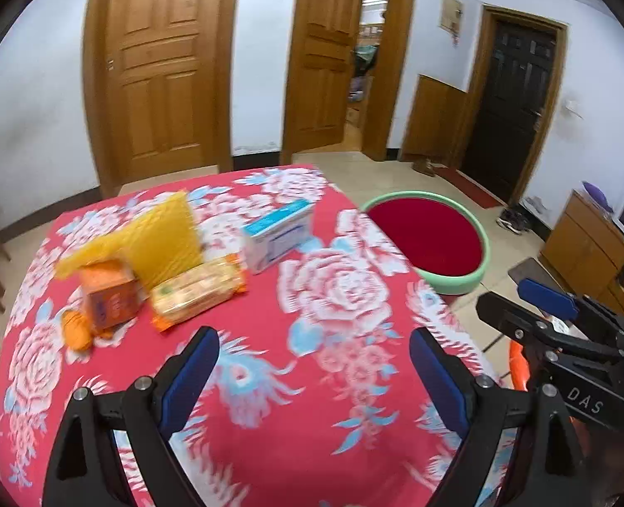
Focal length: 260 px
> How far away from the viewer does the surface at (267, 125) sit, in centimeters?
155.2 centimeters
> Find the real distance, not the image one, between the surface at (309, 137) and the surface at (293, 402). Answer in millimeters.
2209 millimeters
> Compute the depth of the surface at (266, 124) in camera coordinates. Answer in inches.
60.9 inches
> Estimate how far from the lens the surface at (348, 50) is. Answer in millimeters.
1737 millimeters
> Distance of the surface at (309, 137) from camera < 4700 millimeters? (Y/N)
Y
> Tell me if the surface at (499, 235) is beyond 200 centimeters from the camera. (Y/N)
N
